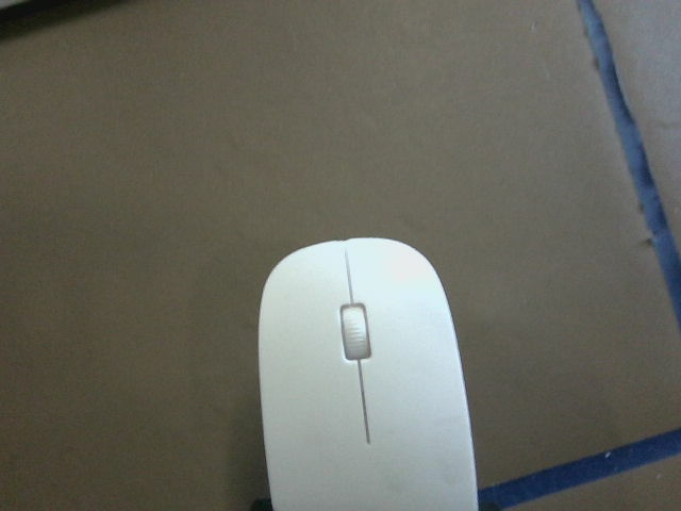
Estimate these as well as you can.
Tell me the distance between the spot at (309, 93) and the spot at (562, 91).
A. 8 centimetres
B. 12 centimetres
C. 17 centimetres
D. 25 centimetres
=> B
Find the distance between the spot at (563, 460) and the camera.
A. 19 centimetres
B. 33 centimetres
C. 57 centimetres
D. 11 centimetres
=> A
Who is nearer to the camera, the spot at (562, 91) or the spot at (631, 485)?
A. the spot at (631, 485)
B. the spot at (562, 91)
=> A
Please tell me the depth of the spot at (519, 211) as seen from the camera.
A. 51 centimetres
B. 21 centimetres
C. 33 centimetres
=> B
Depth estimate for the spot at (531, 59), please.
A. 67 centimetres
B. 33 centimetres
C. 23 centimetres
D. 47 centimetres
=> C
